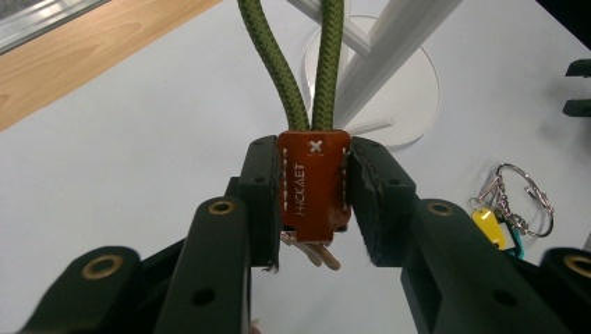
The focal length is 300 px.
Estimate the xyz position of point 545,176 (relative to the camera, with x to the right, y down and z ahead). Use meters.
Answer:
(0.320, 0.012, 0.380)

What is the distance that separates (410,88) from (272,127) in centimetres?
17.0

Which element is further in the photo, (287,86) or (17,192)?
(17,192)

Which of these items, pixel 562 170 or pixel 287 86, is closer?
pixel 287 86

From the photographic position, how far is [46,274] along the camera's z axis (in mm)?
236

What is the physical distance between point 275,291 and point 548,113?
17.11 inches

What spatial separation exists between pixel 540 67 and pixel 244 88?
16.84 inches

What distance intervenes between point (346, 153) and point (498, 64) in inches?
17.17

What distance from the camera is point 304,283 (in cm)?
27.9

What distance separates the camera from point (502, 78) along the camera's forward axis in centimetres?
40.9

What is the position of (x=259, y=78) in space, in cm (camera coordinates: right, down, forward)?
(-3.6, -9.4, 32.4)

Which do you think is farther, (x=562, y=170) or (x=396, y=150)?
(x=562, y=170)

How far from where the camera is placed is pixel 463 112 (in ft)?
1.236

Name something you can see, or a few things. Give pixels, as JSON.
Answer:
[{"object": "green rope-loop keychain", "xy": [312, 183]}]

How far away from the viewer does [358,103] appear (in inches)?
6.20

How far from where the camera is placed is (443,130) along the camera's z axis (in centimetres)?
36.2

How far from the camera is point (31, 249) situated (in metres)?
0.238

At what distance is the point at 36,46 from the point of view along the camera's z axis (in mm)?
300
